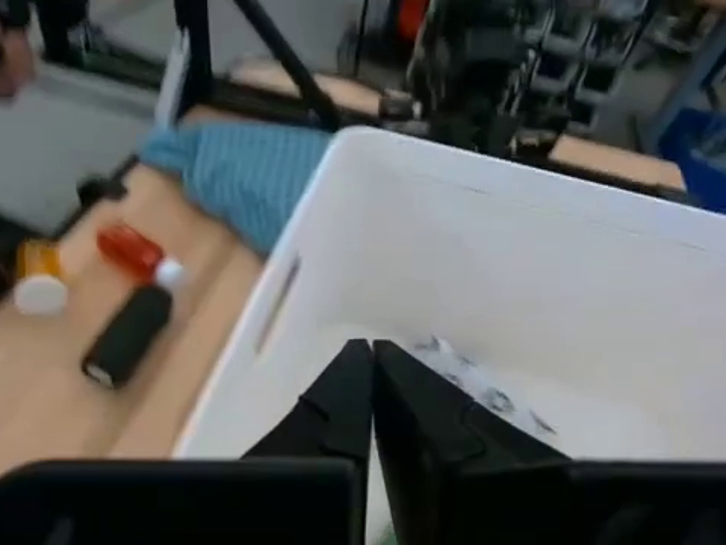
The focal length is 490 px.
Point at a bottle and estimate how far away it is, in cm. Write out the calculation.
Position in the image: (127, 249)
Opposite edges: (128, 272), (150, 241)
Size in the image = √((150 − 128)² + (272 − 241)²) = 38 px
Real size ≈ 3.9 cm
Distance = focal length × real size / size in the image = 490 × 3.9 / 38 = 50.3 cm
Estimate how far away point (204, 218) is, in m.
0.59
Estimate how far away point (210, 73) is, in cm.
71.7
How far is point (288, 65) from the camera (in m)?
0.67
